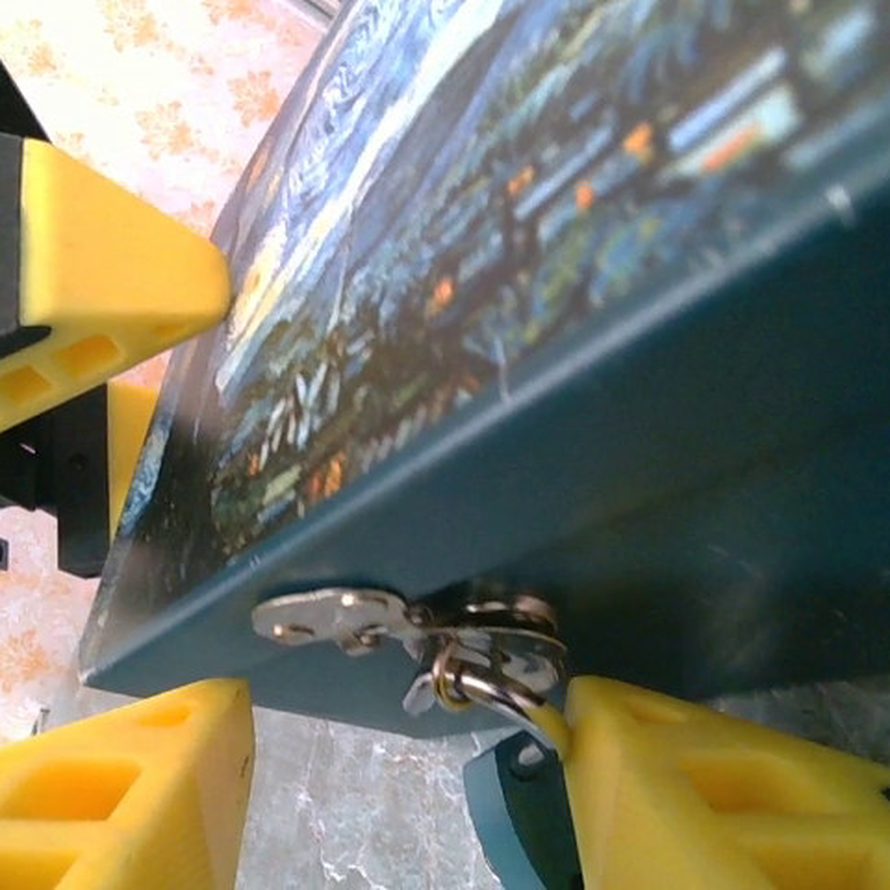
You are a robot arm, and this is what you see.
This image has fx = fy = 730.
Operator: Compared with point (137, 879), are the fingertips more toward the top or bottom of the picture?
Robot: top
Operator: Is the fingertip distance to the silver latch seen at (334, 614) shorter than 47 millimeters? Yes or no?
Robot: yes
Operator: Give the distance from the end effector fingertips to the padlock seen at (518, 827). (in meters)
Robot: 0.027 meters
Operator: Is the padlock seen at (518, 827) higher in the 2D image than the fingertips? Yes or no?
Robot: no
